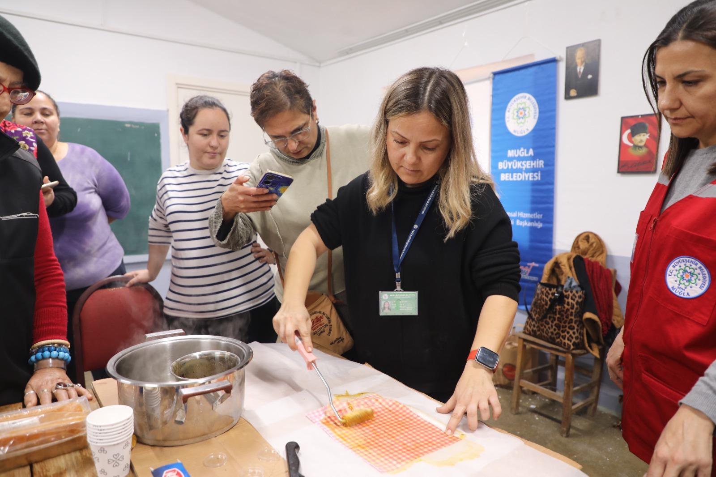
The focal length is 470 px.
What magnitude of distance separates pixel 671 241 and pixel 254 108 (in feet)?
4.53

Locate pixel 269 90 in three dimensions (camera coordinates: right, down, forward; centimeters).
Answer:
(-32, -53, 167)

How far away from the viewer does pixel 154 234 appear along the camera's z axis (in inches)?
93.6

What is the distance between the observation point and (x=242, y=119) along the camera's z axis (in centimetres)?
512

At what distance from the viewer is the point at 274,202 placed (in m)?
1.66

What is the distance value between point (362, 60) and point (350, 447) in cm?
470

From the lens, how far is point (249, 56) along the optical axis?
5062 mm

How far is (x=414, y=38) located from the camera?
14.5 feet

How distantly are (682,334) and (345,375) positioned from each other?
86 cm

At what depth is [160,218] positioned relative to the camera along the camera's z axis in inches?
90.0

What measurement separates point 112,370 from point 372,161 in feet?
3.00

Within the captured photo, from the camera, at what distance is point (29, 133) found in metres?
2.11

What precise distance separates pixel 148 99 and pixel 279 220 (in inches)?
134

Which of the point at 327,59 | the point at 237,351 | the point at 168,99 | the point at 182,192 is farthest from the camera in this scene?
the point at 327,59

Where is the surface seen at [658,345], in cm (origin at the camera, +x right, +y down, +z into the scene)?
(75, 27, 117)

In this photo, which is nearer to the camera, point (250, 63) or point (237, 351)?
point (237, 351)

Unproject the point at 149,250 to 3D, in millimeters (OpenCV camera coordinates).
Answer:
(-1063, 63, 2375)

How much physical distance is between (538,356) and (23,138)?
3.63 m

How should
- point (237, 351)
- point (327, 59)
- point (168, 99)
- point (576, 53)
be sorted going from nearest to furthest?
point (237, 351) < point (576, 53) < point (168, 99) < point (327, 59)

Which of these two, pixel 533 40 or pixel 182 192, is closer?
pixel 182 192

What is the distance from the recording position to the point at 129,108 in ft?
14.2

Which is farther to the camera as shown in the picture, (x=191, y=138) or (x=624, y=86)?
(x=624, y=86)

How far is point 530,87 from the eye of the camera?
3.54 meters
